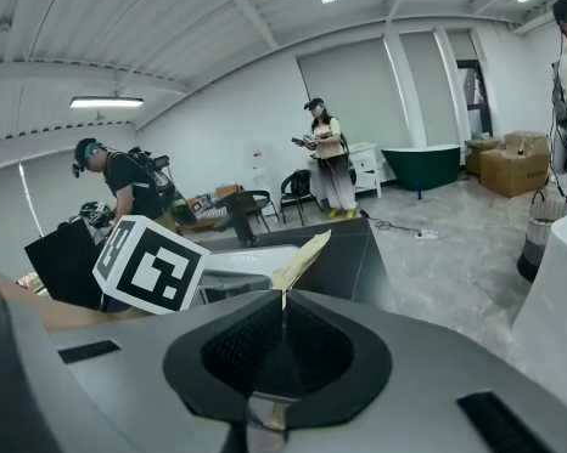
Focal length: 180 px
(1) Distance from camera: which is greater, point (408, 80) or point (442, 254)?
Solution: point (408, 80)
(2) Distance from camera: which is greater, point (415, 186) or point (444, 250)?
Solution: point (415, 186)
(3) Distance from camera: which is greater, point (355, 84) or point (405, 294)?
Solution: point (355, 84)
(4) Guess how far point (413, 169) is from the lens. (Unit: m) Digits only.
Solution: 2.05
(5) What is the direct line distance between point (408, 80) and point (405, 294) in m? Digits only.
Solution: 3.10
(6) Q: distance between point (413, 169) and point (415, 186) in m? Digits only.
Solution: 0.29
